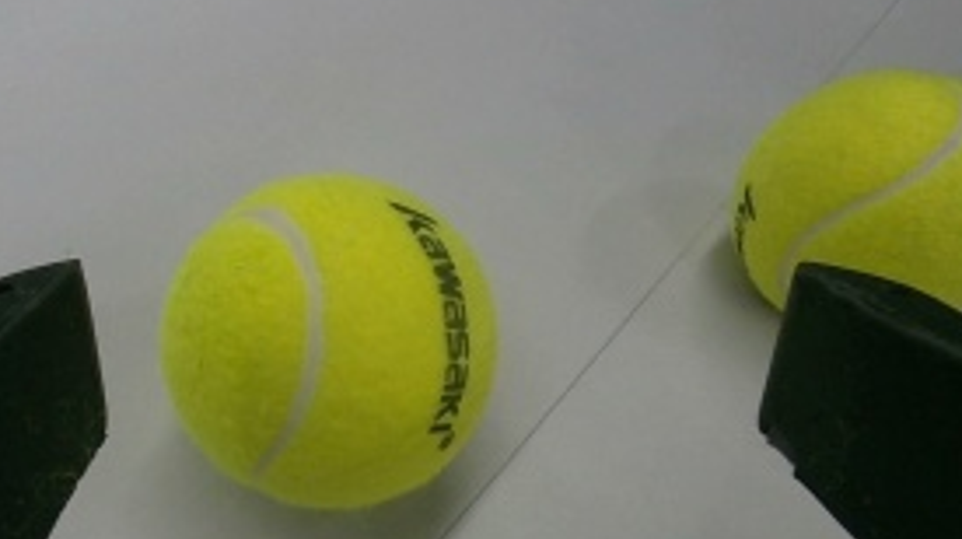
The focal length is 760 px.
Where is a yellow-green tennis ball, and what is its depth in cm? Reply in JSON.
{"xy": [330, 327], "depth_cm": 12.6}
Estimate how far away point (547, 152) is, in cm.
24.0
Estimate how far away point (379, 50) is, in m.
0.254
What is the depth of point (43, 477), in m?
0.082
